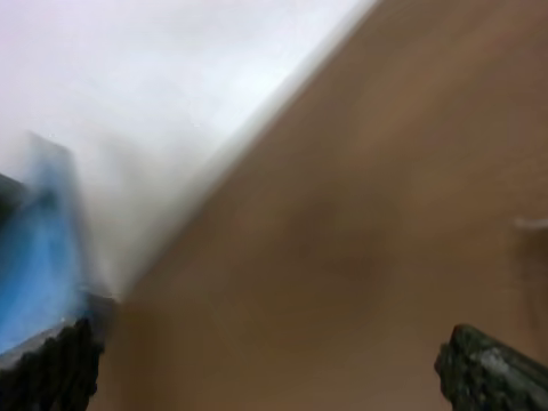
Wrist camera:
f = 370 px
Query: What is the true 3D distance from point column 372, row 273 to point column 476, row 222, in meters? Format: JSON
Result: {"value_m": 0.109}
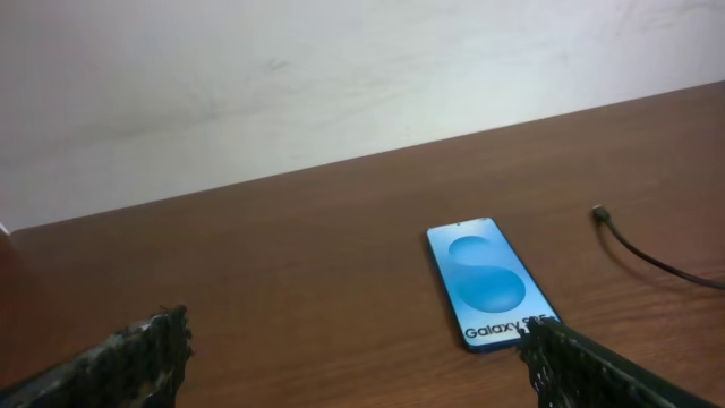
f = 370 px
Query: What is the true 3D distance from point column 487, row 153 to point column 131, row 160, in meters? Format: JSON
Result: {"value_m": 0.566}
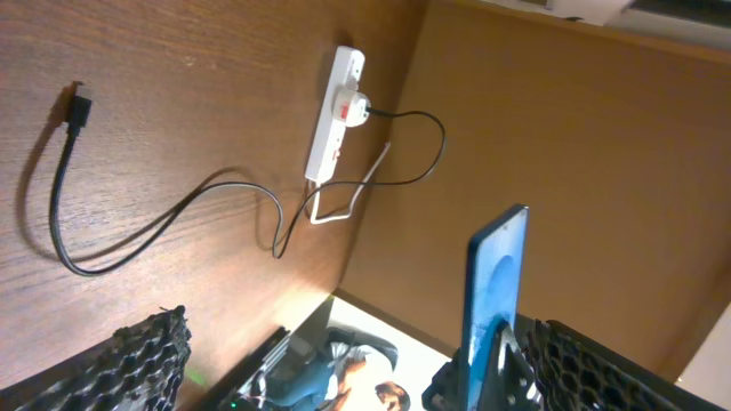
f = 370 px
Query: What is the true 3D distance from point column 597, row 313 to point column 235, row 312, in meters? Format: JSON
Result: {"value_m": 0.777}
